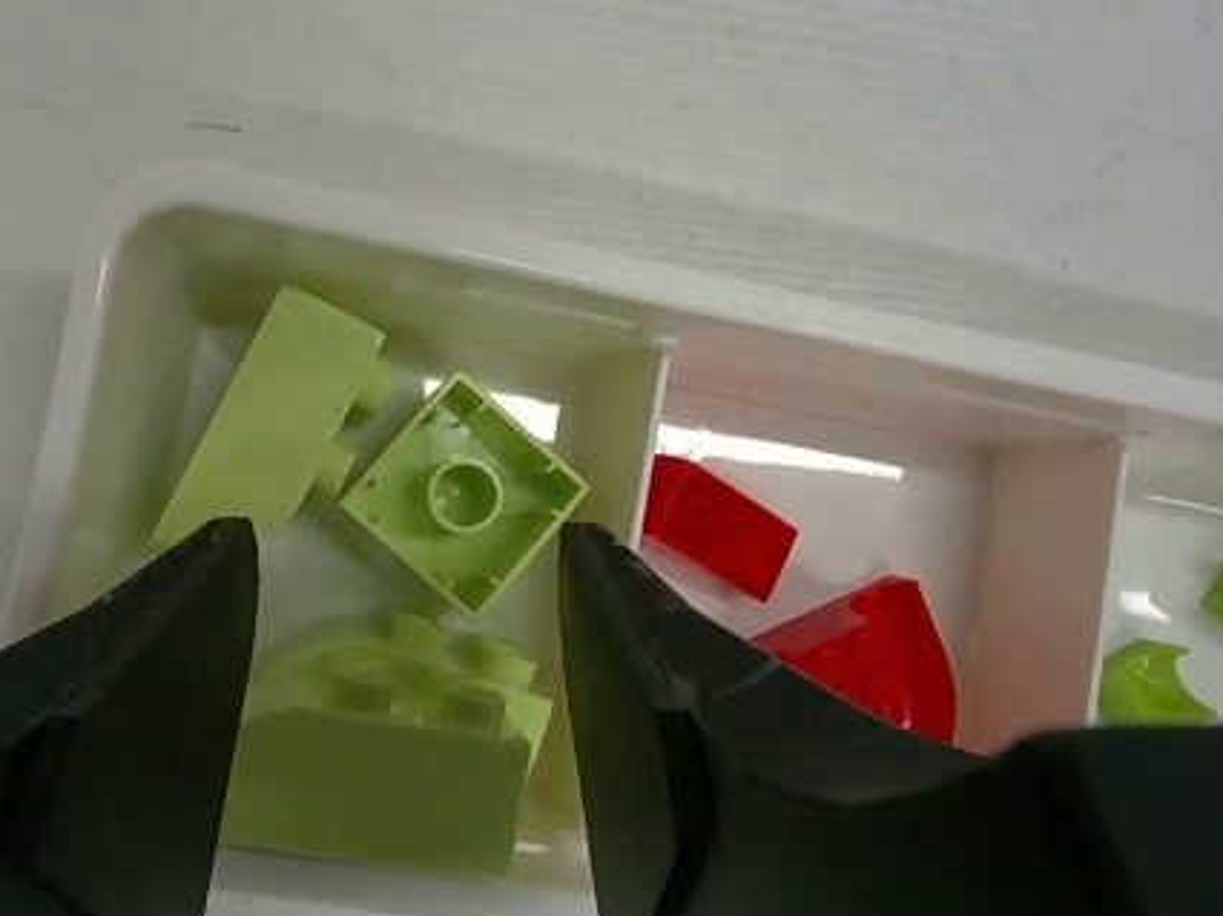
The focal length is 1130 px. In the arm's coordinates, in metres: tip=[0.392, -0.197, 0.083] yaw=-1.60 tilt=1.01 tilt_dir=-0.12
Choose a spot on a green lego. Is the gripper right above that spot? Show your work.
Green lego: at (463, 495)
Spot straight below the gripper: (397, 547)
Gap right in the picture ≈ 0.012 m
Gap up in the picture ≈ 0.009 m
Picture right, in the arm's axes = (cos(yaw), sin(yaw)) = (cos(-1.60), sin(-1.60)) = (-0.029, -1.000)
Picture up, in the arm's axes = (-sin(yaw), cos(yaw)) = (1.000, -0.029)
Move = gap right × picture right + gap up × picture up = 0.012 × (-0.029, -1.000) + 0.009 × (1.000, -0.029) = (0.009, -0.012) m
Target = tip + move = (0.392, -0.197) + (0.009, -0.012) = (0.401, -0.209) m
Distance to move = √(0.009² + (-0.012)²) = 0.015 m
Lined up (within 0.02 m)? 0.015 < 0.02, so yes
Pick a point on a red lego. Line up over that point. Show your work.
Red lego: at (699, 515)
Spot straight below the gripper: (397, 547)
Gap right in the picture ≈ 0.057 m
Gap up in the picture ≈ 0.006 m
Picture right, in the arm's axes = (cos(yaw), sin(yaw)) = (cos(-1.60), sin(-1.60)) = (-0.029, -1.000)
Picture up, in the arm's axes = (-sin(yaw), cos(yaw)) = (1.000, -0.029)
Move = gap right × picture right + gap up × picture up = 0.057 × (-0.029, -1.000) + 0.006 × (1.000, -0.029) = (0.004, -0.057) m
Target = tip + move = (0.392, -0.197) + (0.004, -0.057) = (0.396, -0.254) m
Distance to move = √(0.004² + (-0.057)²) = 0.057 m
Already lined up (within 0.02 m)? 0.057 ≥ 0.02, so no
